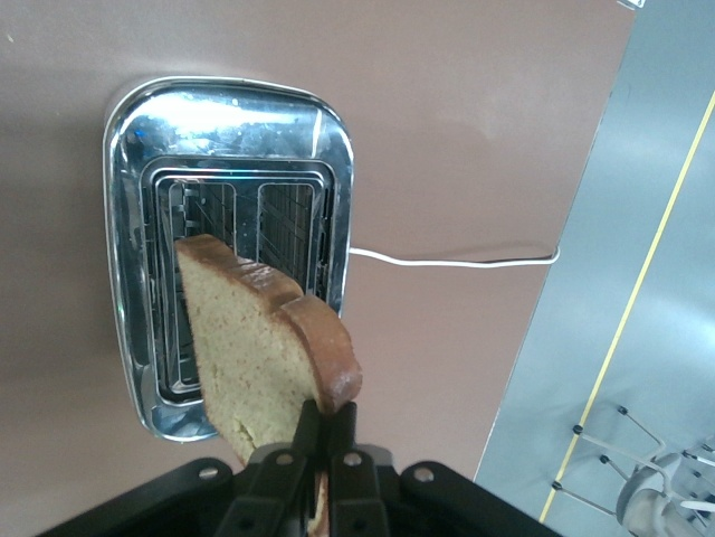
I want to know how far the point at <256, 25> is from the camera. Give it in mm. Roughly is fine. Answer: Roughly 400 mm
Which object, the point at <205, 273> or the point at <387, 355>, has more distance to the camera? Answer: The point at <387, 355>
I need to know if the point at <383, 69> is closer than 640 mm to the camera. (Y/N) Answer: Y
